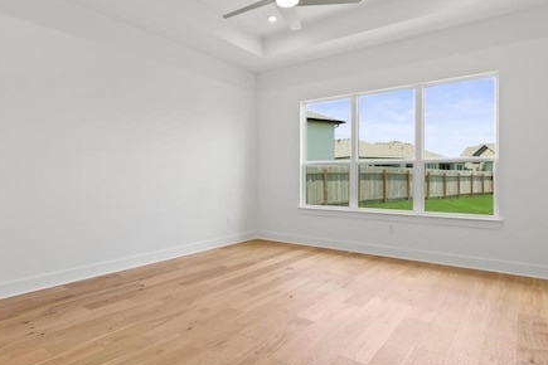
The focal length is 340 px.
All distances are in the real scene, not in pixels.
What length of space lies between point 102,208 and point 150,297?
4.27 ft

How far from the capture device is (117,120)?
3832 millimetres

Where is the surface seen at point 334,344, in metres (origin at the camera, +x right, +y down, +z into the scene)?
(0.38, 1.04, 2.24)

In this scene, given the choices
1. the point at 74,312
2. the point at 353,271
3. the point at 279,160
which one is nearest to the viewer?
the point at 74,312

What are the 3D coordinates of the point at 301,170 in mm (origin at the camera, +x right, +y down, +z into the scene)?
(424, -189, 5603)

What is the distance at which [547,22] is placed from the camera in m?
3.85

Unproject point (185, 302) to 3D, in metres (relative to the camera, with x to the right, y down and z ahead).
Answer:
(-0.77, 1.04, 2.90)

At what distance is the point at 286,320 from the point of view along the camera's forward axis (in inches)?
102

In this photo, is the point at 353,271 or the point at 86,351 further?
the point at 353,271

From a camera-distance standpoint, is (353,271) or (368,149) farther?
(368,149)

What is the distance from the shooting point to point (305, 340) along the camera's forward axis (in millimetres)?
2276

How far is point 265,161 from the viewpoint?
594cm

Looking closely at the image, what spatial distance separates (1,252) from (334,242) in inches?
160

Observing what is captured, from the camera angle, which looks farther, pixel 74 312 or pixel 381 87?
pixel 381 87

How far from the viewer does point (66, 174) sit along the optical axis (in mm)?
3363

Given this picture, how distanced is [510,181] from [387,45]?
2262 millimetres

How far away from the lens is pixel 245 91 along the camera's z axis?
5.76m

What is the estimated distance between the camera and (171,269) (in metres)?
3.90

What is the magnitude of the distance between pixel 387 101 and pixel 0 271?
4922mm

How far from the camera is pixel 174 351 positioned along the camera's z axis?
207 cm

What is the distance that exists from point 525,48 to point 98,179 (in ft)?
15.9

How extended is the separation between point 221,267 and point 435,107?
11.0ft

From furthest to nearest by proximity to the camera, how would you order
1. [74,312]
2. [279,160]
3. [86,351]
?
[279,160] → [74,312] → [86,351]
